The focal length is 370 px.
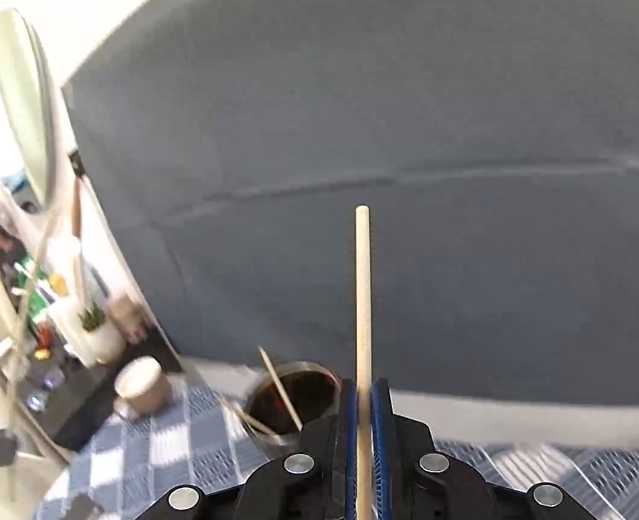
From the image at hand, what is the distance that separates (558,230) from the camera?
0.930ft

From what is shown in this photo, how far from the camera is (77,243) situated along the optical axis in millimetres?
617

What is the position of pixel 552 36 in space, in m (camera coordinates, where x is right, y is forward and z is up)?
(0.174, 0.211, 0.183)

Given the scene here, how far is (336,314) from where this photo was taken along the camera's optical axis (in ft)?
1.538

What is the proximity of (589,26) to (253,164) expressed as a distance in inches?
14.30

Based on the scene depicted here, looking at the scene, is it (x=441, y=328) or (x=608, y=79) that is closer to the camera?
(x=608, y=79)

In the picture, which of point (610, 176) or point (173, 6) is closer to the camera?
point (610, 176)

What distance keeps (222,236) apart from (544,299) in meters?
0.403

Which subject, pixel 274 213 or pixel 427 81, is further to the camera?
pixel 274 213

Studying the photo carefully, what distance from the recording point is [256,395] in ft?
1.197

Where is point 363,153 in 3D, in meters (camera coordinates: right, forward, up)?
(0.040, 0.344, 0.102)

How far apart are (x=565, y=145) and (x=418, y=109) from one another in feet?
0.426

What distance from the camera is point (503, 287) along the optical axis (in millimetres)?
340

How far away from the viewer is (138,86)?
0.439 metres

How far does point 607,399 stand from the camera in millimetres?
332

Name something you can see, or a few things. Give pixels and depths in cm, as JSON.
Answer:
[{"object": "potted plant", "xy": [96, 332], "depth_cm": 66.8}, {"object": "upright chopstick", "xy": [363, 320], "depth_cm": 13.4}, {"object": "cup", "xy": [296, 396], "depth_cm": 38.2}]

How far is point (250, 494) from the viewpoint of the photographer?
6.6 cm

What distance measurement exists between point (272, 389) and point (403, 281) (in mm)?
183
